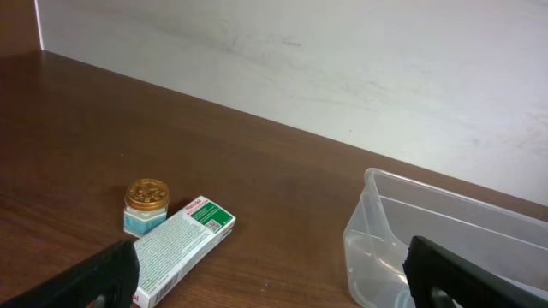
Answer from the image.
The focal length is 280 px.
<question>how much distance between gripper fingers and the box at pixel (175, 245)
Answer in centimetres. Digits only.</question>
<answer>18.6</answer>
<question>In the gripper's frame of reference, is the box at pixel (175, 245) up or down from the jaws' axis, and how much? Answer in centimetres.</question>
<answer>down 11.2</answer>
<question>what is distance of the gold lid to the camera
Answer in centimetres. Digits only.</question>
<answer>26.6</answer>
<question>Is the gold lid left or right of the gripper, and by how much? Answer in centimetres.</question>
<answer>left 12.2</answer>
